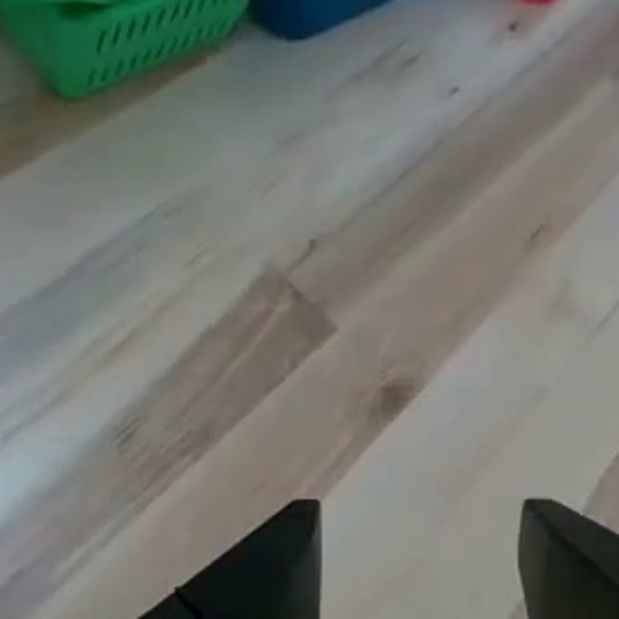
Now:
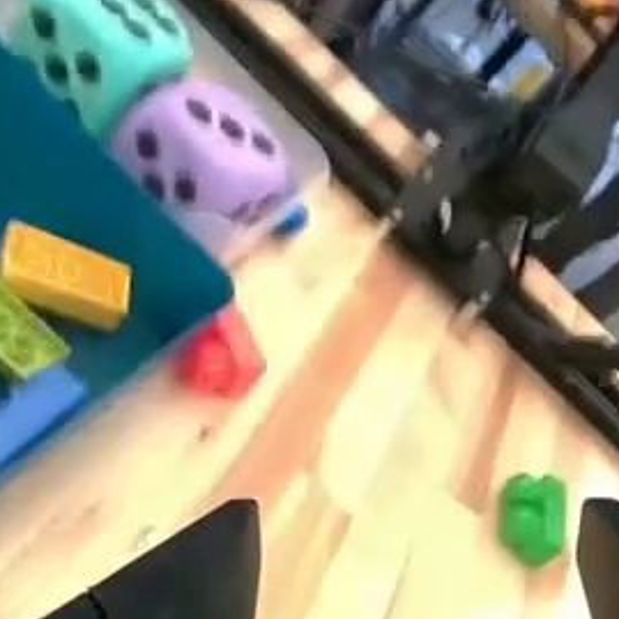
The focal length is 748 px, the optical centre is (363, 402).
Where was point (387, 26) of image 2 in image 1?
out of view
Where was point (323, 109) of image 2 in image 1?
out of view
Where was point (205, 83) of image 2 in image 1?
out of view
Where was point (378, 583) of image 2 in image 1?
out of view
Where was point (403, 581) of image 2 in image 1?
out of view
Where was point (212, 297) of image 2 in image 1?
out of view
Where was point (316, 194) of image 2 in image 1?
out of view
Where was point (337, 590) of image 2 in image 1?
out of view
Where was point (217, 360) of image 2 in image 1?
out of view
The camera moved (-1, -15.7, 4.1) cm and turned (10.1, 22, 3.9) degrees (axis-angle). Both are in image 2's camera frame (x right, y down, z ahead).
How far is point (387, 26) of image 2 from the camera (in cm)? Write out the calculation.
Same point in image 1: out of view, so can't triangulate
Estimated depth ≈ 267.8 cm
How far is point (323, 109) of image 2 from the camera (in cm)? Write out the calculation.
Same point in image 1: out of view, so can't triangulate
Estimated depth ≈ 68.8 cm
